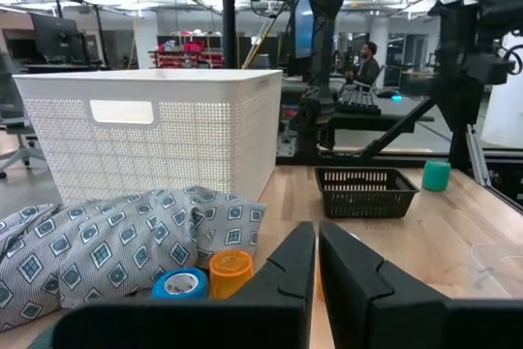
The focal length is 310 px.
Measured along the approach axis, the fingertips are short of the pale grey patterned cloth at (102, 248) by 17.9 cm.
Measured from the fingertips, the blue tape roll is 23.2 cm away.
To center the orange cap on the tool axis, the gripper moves 6.4 cm left and 12.4 cm down.
